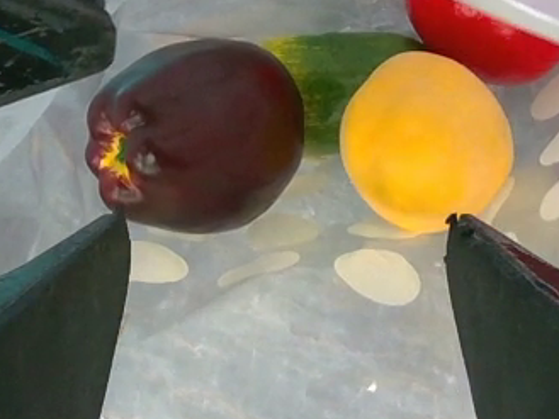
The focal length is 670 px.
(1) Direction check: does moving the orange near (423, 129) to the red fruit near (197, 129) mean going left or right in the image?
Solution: left
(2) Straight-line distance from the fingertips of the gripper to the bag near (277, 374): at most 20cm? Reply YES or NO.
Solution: NO
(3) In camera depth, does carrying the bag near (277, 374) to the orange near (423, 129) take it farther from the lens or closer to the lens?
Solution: closer
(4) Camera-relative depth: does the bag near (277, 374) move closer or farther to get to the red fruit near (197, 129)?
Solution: closer
